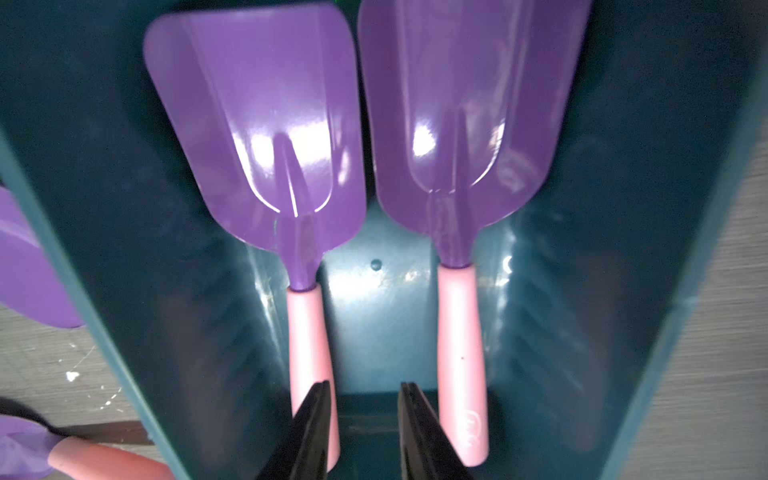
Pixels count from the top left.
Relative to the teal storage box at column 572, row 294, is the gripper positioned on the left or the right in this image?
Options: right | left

left

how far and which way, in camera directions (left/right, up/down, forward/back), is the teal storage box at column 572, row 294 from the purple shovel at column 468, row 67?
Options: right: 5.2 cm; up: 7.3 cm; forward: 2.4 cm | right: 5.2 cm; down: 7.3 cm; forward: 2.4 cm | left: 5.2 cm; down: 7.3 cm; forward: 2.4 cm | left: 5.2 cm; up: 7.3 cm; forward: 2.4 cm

right: 5.2 cm; down: 7.3 cm; forward: 2.4 cm

